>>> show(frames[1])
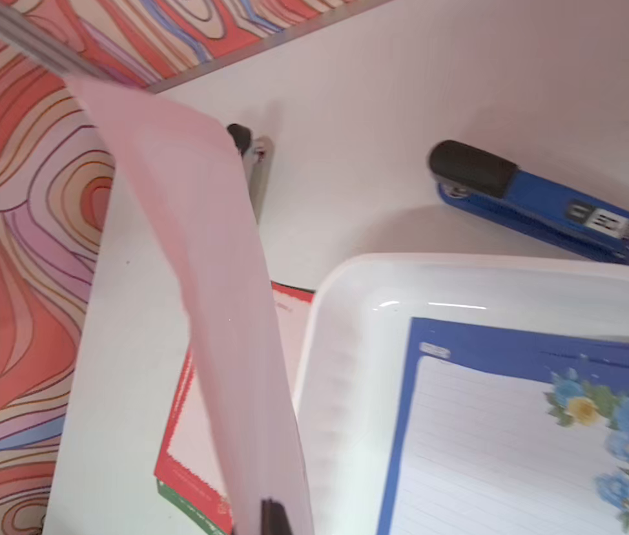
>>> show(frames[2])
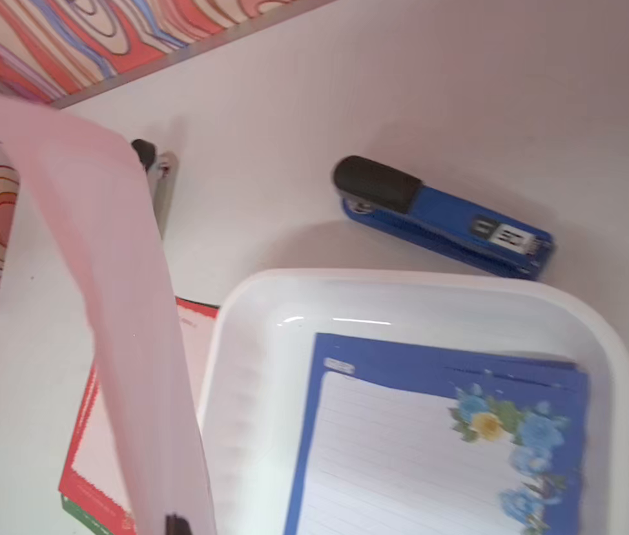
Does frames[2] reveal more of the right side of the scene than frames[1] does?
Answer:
yes
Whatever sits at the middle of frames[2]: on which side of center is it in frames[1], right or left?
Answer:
right
